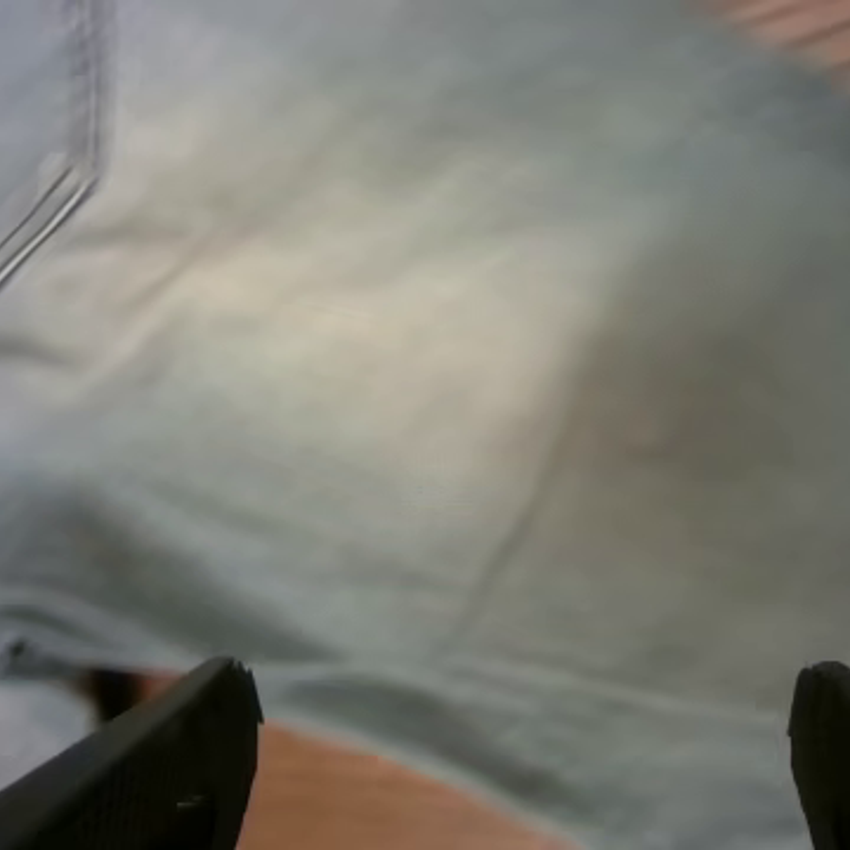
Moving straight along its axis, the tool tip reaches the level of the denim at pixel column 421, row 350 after 13.7 centimeters.
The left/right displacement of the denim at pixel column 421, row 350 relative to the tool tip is 3.0 centimeters left.
